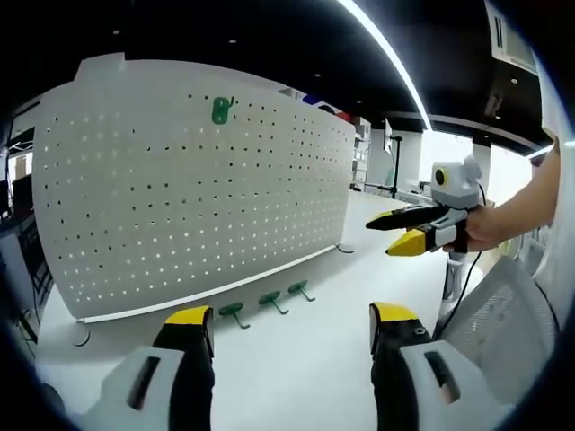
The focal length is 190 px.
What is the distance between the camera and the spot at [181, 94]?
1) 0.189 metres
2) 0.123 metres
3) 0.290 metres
1)
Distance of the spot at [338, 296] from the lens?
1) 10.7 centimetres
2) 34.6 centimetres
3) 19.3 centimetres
2)
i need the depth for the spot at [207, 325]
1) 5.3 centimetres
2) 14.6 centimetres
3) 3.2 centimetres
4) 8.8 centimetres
4)
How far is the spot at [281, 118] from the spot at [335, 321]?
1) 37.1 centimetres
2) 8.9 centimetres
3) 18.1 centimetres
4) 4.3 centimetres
1)
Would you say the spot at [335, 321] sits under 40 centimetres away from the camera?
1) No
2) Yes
2)
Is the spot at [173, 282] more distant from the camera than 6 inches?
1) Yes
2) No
1)
